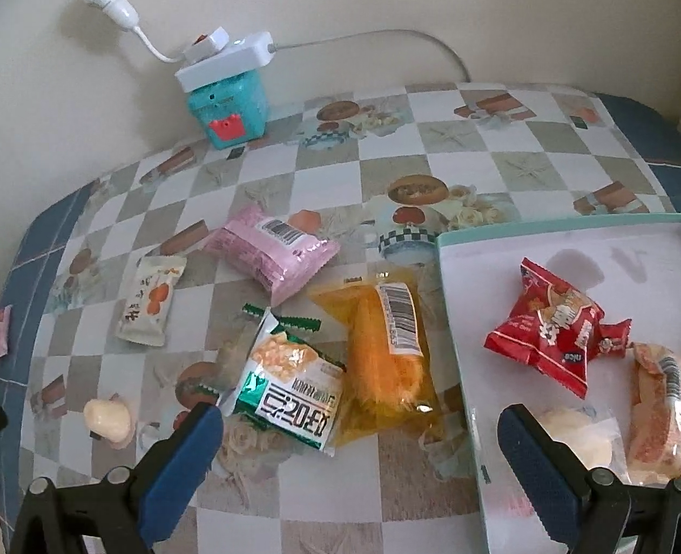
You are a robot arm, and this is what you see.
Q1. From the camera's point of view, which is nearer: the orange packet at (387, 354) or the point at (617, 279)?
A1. the orange packet at (387, 354)

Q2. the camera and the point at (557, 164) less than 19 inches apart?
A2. yes

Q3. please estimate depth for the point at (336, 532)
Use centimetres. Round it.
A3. Approximately 16 centimetres.

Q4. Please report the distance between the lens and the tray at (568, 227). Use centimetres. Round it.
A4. That's 21 centimetres.

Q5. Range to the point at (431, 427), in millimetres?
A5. I'd estimate 183 millimetres.

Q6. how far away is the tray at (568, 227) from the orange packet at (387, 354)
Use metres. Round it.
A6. Around 0.18 metres.

